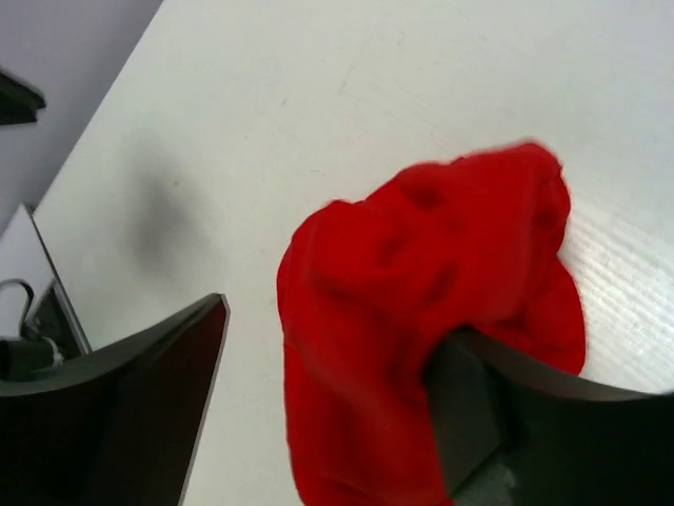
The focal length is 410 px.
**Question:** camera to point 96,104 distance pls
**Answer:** Approximately 24.4in.

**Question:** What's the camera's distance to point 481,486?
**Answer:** About 3.4in.

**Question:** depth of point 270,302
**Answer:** Maybe 13.6in.

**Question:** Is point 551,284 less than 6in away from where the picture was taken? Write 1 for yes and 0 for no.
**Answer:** 0

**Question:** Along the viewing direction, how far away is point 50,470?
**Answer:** Point 50,470 sits about 2.5in away.

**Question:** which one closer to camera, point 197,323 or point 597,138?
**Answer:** Pretty sure it's point 197,323.

